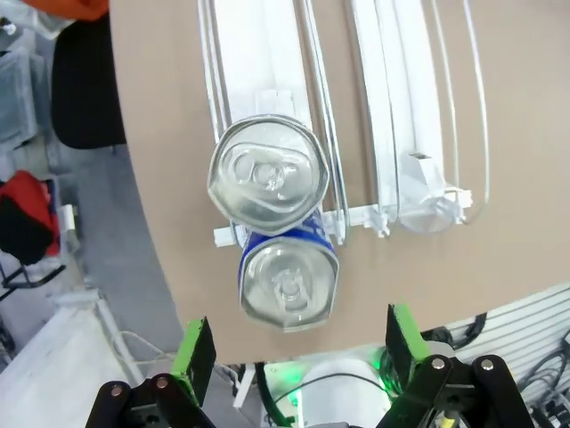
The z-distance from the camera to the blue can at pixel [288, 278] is 0.15 m.
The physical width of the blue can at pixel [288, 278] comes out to 0.05 m.
